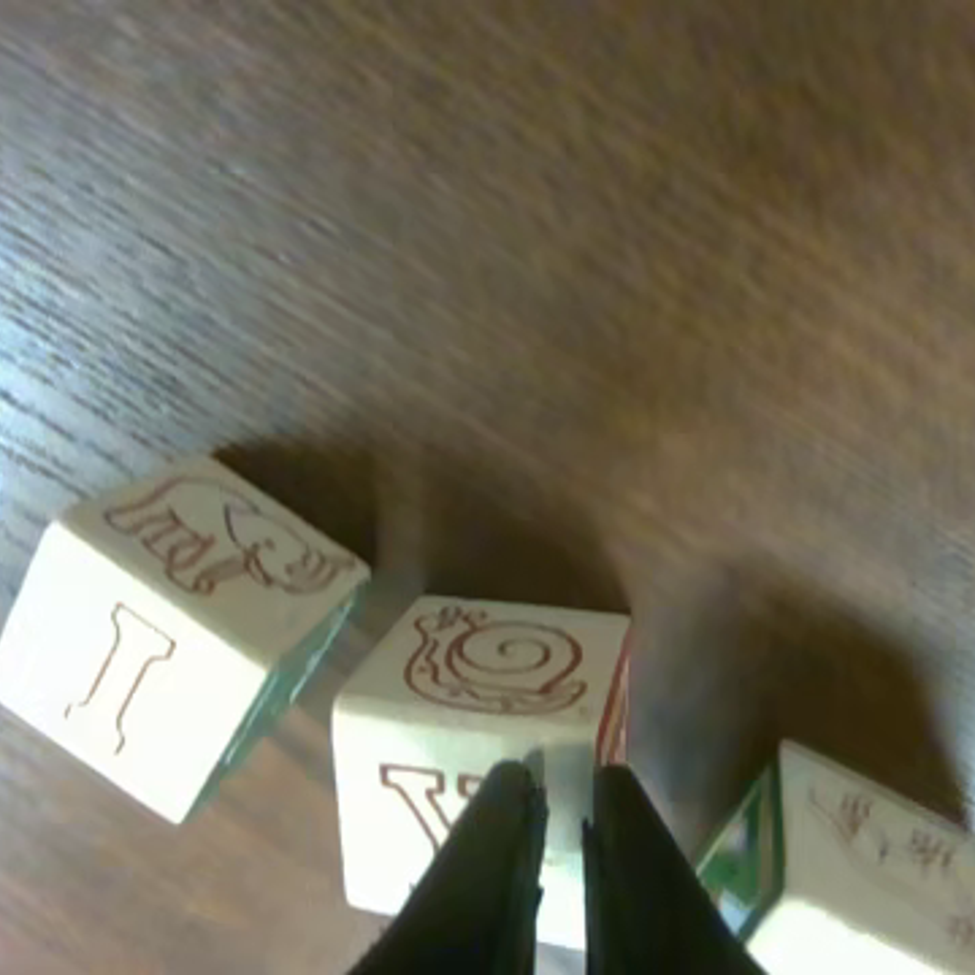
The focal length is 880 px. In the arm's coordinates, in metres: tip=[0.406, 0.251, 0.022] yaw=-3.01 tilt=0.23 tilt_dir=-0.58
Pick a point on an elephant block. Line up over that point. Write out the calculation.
Elephant block: at (182, 605)
Spot straight below the gripper: (556, 808)
Offset right in the picture ≈ -0.044 m
Offset up in the picture ≈ 0.020 m
Picture right, in the arm's axes = (cos(yaw), sin(yaw)) = (cos(-3.01), sin(-3.01)) = (-0.991, -0.131)
Picture up, in the arm's axes = (-sin(yaw), cos(yaw)) = (0.131, -0.991)
Move = offset right × picture right + offset up × picture up = -0.044 × (-0.991, -0.131) + 0.020 × (0.131, -0.991) = (0.046, -0.014) m
Goal = tip + move = (0.406, 0.251) + (0.046, -0.014) = (0.452, 0.237) m
Distance to move = √(0.046² + (-0.014)²) = 0.048 m
Lined up before moving (within 0.02 m)? 0.048 ≥ 0.02, so no
